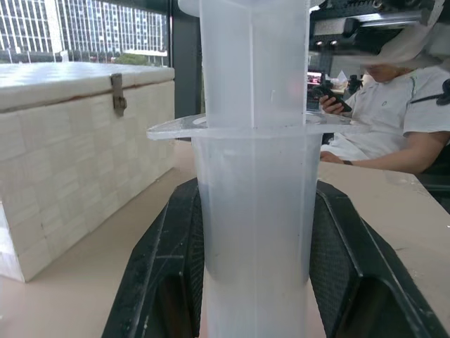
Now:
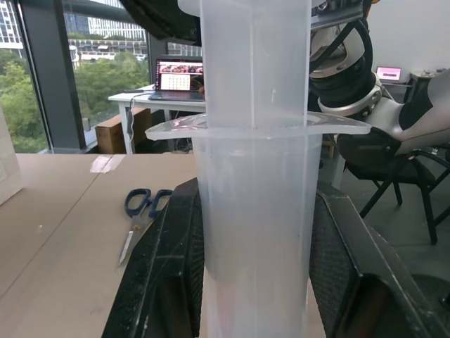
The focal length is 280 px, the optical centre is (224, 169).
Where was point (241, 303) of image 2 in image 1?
moved
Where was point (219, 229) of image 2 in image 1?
moved
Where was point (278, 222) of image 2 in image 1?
moved
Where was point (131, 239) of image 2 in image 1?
hidden
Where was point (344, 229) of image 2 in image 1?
on the gripper
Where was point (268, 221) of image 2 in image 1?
moved
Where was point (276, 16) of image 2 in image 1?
moved
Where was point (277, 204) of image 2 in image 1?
moved
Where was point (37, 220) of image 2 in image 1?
hidden
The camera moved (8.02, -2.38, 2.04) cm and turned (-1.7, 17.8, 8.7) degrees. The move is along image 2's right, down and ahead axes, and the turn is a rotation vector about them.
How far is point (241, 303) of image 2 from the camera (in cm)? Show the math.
Same point in image 1: it moved, so can't triangulate
Depth by eye ≈ 8.6 cm
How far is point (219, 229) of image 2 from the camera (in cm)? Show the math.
Same point in image 1: it moved, so can't triangulate
Depth by eye ≈ 7.9 cm
